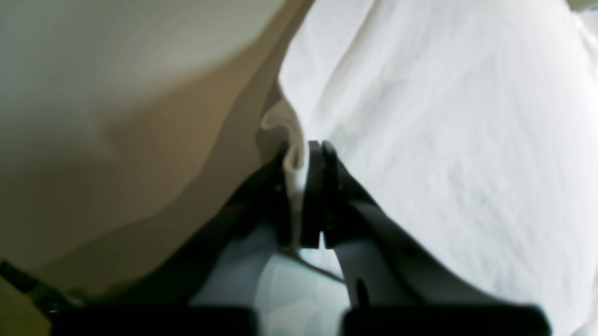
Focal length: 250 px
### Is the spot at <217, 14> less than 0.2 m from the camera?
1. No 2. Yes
2.

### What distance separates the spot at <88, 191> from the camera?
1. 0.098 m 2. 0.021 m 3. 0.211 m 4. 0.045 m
1.

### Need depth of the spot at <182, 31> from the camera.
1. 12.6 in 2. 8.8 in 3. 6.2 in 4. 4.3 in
4.

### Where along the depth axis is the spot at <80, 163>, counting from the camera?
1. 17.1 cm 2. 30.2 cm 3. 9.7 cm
3.

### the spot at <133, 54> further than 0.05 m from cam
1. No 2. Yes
2.

